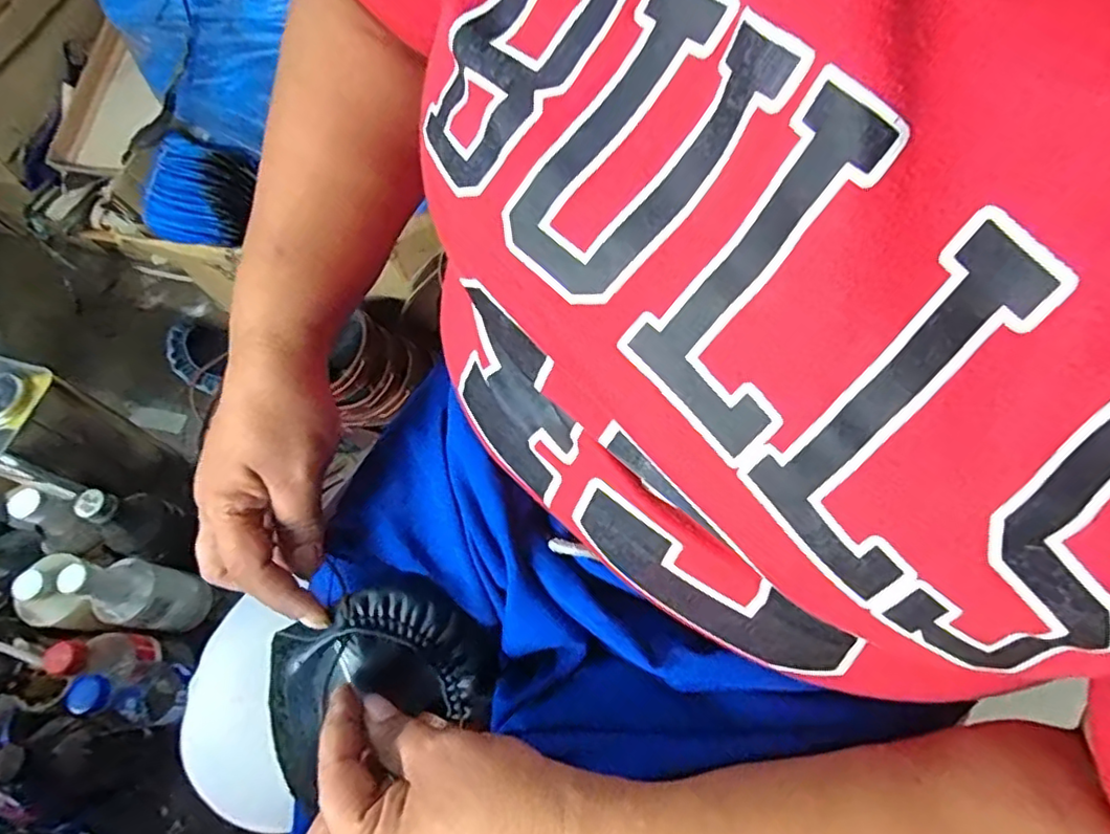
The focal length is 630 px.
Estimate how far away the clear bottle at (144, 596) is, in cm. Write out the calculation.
Edge pixels: (55, 581), (214, 604)
True size ≈ 17.5 cm
Size in pixels = √((214 - 55)² + (604 - 581)²) = 161 px
Distance = focal length · true size / size in pixels = 630 · 17.5 / 161 = 68.5 cm
